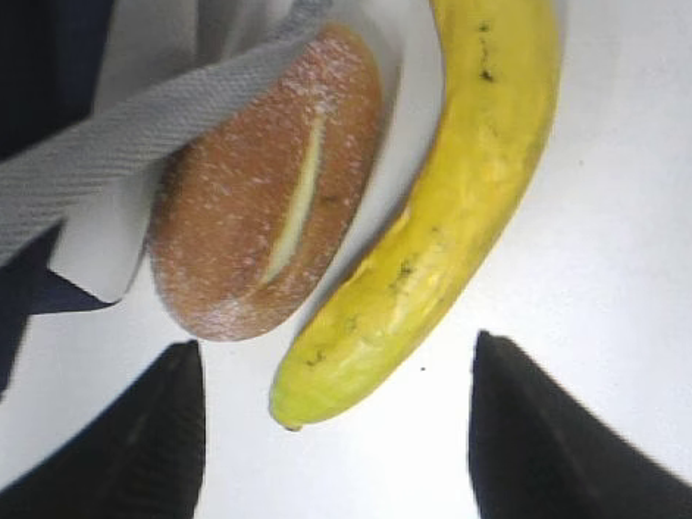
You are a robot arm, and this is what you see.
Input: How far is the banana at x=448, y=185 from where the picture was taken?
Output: Estimated at 24.2 cm.
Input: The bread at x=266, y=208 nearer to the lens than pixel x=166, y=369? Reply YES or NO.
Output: NO
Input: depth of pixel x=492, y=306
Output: Looks like 30.1 cm.
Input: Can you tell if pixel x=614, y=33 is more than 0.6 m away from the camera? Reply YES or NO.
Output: NO
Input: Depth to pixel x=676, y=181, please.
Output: About 27.1 cm.
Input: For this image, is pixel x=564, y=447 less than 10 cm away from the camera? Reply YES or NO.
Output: YES
